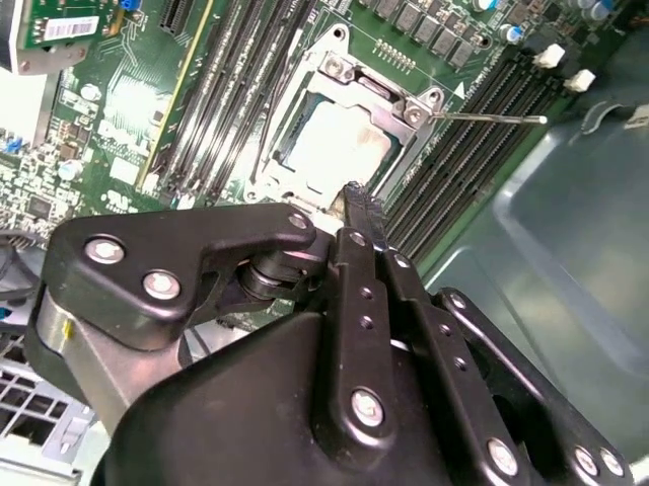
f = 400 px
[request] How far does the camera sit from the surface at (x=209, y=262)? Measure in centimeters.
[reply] Depth: 8.7 cm.
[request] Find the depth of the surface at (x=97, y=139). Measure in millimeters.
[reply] The camera is 208 mm from the surface at (x=97, y=139).
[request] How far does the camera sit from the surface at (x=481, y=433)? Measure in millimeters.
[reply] 67 mm, roughly.
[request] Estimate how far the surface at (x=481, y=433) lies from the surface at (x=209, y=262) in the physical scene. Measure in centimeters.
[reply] It comes to 6.2 cm.
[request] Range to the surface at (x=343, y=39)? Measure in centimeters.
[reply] Depth: 18.5 cm.
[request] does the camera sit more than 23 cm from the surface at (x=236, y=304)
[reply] Nope.
